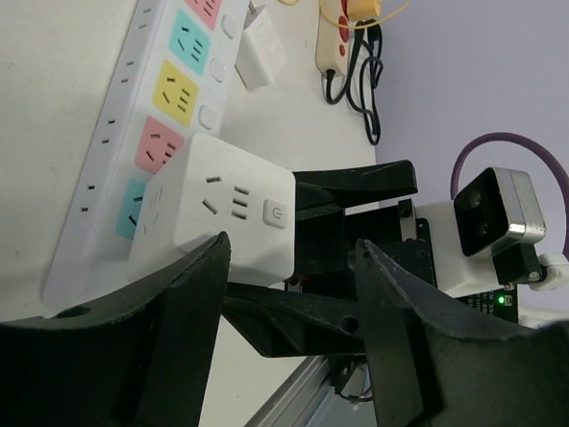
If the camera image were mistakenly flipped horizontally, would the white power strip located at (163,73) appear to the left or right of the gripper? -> right
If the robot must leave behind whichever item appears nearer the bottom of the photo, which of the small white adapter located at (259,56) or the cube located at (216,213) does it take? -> the small white adapter
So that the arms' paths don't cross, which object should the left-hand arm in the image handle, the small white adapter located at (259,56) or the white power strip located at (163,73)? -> the white power strip
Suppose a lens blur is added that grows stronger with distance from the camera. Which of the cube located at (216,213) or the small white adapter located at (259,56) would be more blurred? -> the small white adapter
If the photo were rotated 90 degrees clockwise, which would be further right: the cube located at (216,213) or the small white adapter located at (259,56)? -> the small white adapter
